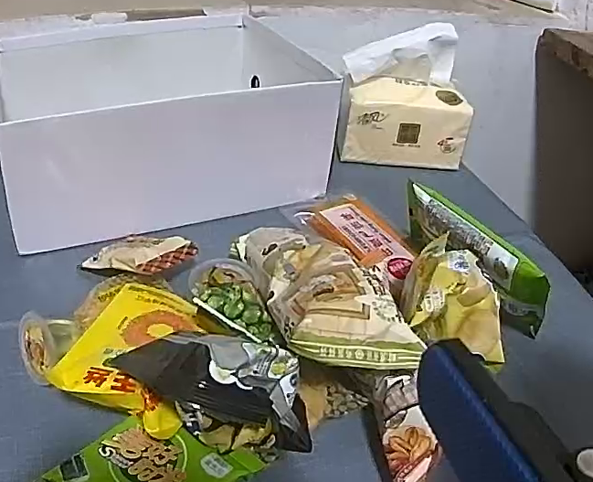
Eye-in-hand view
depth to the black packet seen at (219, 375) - 251 millimeters
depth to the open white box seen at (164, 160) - 417 millimeters
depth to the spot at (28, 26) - 504 millimeters
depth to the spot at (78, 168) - 385 millimeters
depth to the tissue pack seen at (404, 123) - 552 millimeters
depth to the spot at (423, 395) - 116 millimeters
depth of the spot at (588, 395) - 367 millimeters
